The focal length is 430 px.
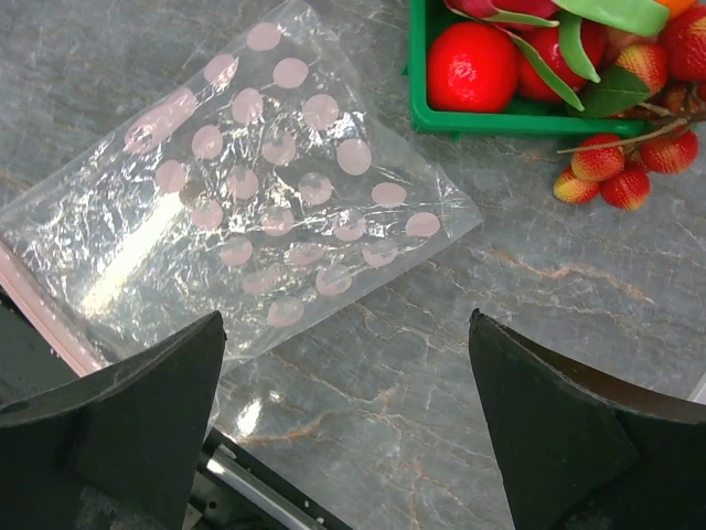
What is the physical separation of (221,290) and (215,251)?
0.036 meters

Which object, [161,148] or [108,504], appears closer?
[108,504]

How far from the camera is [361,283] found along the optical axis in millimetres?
325

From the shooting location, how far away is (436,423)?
385 millimetres

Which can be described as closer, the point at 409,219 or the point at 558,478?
the point at 558,478

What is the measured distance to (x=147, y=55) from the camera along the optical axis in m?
0.368

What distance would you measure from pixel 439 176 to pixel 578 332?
21.2 cm

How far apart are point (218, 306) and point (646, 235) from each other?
409 mm

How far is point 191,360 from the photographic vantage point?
11.8 centimetres

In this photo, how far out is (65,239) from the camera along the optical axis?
13.97 inches

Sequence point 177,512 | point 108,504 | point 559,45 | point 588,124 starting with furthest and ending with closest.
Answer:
point 588,124 > point 559,45 > point 177,512 > point 108,504

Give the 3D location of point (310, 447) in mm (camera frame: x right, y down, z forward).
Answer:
(-35, 157, 372)

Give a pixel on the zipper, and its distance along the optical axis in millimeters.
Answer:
(55, 326), 336 millimeters

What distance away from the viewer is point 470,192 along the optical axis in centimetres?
39.7

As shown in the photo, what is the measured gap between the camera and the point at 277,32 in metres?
0.325

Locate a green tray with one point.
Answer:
(520, 116)

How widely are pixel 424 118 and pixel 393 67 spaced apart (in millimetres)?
94

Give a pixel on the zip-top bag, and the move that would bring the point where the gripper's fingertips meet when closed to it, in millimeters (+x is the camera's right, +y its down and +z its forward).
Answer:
(255, 210), offset (-73, -64, 188)

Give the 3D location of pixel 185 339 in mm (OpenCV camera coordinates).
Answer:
(-45, 20, 117)

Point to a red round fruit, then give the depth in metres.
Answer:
(472, 66), 0.324 metres

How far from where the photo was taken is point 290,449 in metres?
0.370
